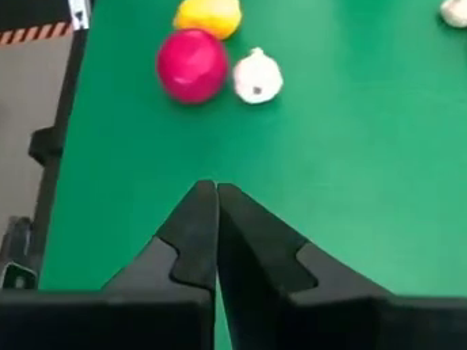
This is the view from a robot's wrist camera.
Suppose you tipped the photo onto its side so its top edge faced right. Which of the lemon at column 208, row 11 or the garlic bulb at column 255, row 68 would sit nearer the right edge?
=> the lemon
A scan reads the image's pixels row by row starting from the top. Which does it reach first, the garlic bulb or the lemon?
=> the lemon
